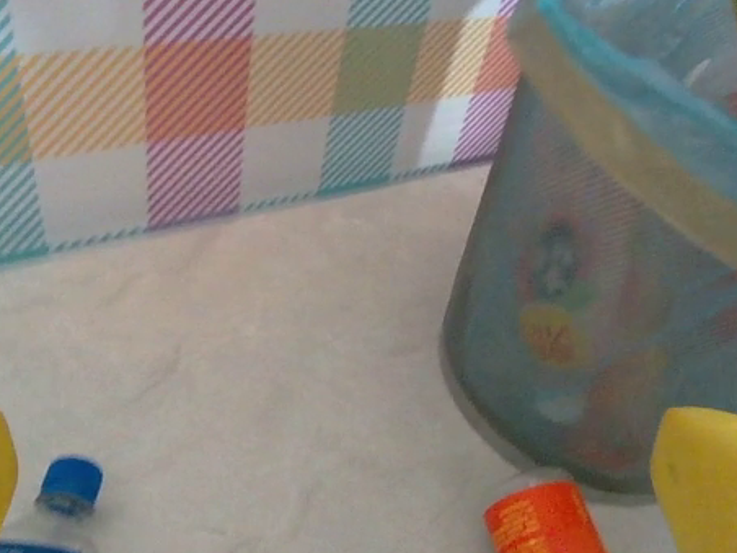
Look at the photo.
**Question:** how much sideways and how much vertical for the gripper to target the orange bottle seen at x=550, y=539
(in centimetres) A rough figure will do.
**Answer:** 12 to the right; 24 down

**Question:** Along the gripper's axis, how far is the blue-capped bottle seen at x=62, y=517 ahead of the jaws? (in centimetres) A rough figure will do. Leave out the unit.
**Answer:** 17

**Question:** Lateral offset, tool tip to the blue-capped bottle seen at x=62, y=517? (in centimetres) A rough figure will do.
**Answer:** 14 to the left

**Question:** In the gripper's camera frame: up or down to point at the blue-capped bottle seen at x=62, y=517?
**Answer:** down

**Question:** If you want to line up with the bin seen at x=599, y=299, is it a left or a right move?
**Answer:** right

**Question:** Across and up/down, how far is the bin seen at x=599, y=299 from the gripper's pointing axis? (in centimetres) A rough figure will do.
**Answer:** 14 to the right; 12 down

